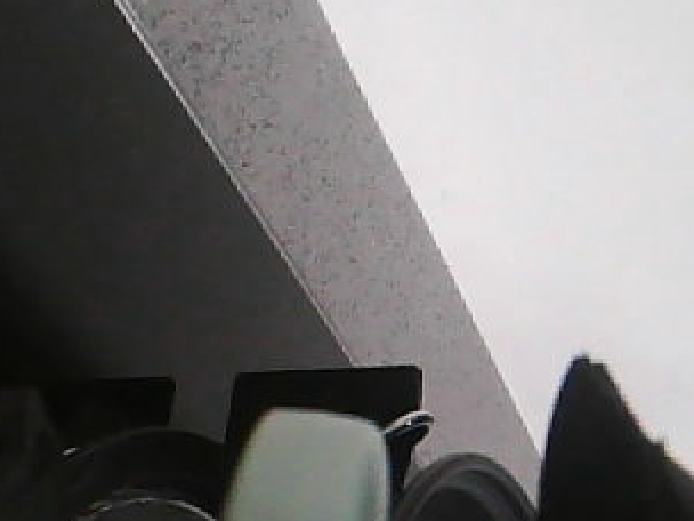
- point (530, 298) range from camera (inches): 20.0
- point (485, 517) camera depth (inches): 10.1
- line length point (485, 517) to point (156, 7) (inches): 6.1
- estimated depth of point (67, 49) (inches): 10.0
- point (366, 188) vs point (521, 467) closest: point (366, 188)
